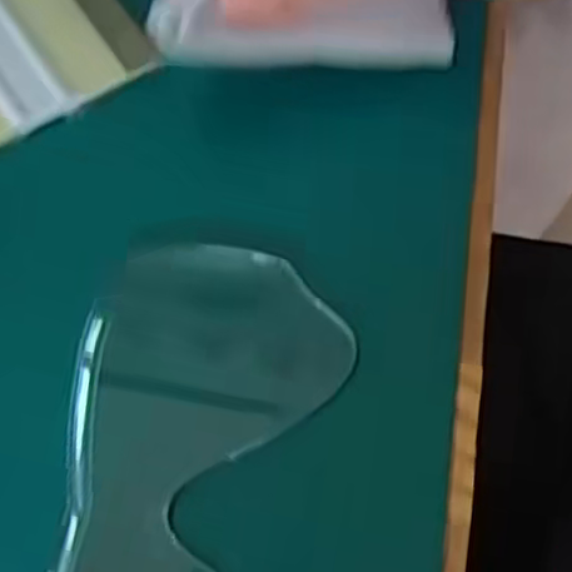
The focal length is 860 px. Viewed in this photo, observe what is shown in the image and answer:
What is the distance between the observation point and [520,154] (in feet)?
2.390

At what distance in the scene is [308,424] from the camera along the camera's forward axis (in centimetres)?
21.1

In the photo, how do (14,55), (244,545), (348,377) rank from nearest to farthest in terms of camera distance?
(244,545) < (348,377) < (14,55)

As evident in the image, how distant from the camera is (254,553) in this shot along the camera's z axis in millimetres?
195

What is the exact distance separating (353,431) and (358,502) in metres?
0.018

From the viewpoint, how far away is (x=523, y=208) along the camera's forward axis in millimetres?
762

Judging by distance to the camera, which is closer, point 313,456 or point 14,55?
point 313,456

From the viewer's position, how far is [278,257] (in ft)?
0.748

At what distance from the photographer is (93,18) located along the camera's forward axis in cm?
26.0

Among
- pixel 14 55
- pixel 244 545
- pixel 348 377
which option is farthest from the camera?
pixel 14 55

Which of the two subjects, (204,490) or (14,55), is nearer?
(204,490)

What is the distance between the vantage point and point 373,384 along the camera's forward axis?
21.7cm

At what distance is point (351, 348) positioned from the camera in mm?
218

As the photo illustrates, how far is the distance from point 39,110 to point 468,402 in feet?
0.465

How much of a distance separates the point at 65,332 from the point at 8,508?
0.256 feet

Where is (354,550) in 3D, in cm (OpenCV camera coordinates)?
(1.6, 6.2, 19.9)

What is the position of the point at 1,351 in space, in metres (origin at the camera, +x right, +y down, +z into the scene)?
(-0.123, 0.028, 0.367)

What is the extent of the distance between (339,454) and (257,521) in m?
0.026

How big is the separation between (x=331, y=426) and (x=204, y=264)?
0.055 m

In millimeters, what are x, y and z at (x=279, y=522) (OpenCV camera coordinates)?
(-1, 56, 199)

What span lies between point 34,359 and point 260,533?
20.0cm

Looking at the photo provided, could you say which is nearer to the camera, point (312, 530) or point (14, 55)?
point (312, 530)

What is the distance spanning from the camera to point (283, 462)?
0.206m
